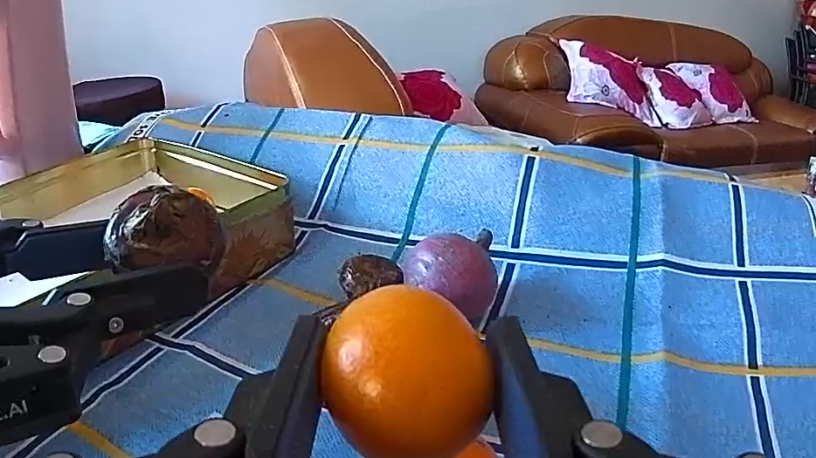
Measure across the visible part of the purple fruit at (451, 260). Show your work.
Physical span ≈ 4.8 cm
Endpoints: (420, 241), (496, 287)
Apparent span = sqrt((496 - 420)^2 + (287 - 241)^2) = 89 px
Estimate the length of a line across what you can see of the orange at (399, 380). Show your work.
Physical span ≈ 3.2 cm
Endpoints: (336, 422), (474, 331)
Apparent span = sqrt((474 - 336)^2 + (422 - 331)^2) = 165 px
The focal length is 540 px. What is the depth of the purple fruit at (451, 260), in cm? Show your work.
Distance = focal length * physical span / apparent span = 540 * 4.8 / 89 = 29.1 cm
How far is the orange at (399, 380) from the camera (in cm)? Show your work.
Distance = focal length * physical span / apparent span = 540 * 3.2 / 165 = 10.5 cm
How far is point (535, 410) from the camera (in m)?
0.081
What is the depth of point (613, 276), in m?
0.316
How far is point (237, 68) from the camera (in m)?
2.461
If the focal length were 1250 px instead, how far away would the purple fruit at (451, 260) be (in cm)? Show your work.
Distance = focal length * physical span / apparent span = 1250 * 4.8 / 89 = 67.4 cm
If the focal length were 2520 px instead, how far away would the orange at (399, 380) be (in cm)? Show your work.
Distance = focal length * physical span / apparent span = 2520 * 3.2 / 165 = 48.9 cm
